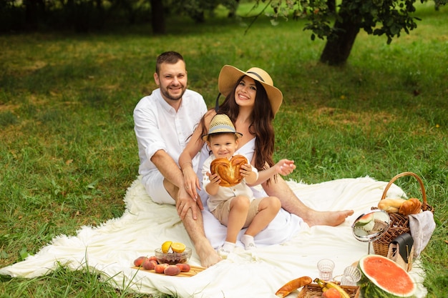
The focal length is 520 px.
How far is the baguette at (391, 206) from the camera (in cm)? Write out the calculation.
Edges: (377, 205), (401, 205)
True size ≈ 18.6 cm
Apparent size = 401 - 377 = 24 px
Depth = focal length × true size / apparent size = 520 × 18.6 / 24 = 403.0 cm
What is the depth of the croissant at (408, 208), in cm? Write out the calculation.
Edges: (399, 208), (421, 208)
True size ≈ 17.3 cm
Apparent size = 421 - 399 = 22 px
Depth = focal length × true size / apparent size = 520 × 17.3 / 22 = 408.9 cm
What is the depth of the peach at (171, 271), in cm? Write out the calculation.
Edges: (163, 270), (180, 270)
True size ≈ 12.1 cm
Apparent size = 180 - 163 = 17 px
Depth = focal length × true size / apparent size = 520 × 12.1 / 17 = 370.1 cm
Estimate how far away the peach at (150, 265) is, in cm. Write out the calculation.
Edges: (141, 264), (156, 264)
True size ≈ 11.0 cm
Apparent size = 156 - 141 = 15 px
Depth = focal length × true size / apparent size = 520 × 11.0 / 15 = 381.3 cm
